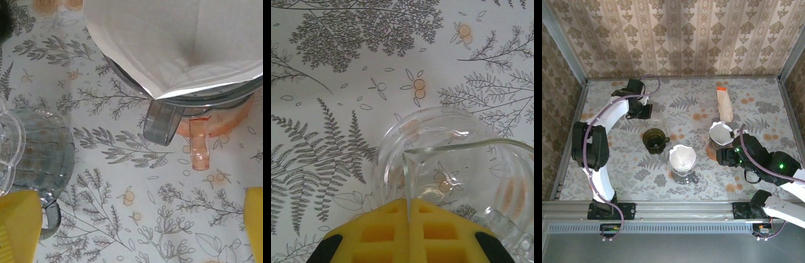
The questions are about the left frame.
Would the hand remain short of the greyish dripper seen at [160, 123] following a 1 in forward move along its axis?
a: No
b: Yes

b

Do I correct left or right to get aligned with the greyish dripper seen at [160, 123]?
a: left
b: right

b

